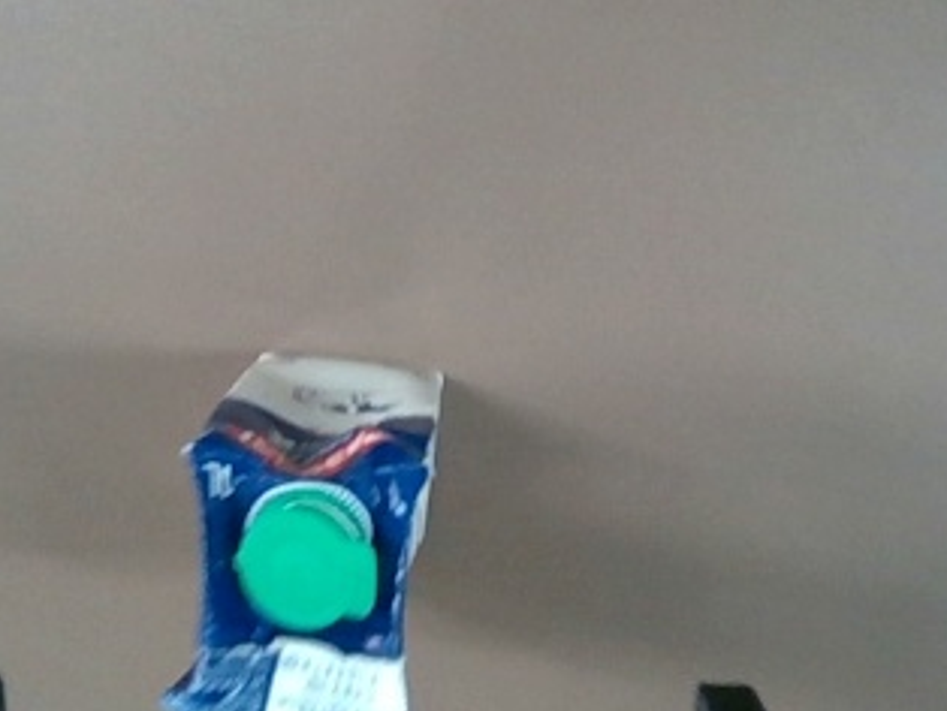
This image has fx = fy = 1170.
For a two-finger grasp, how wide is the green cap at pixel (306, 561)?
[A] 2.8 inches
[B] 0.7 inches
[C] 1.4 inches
C
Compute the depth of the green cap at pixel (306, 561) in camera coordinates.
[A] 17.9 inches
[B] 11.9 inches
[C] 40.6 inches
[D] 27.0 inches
B
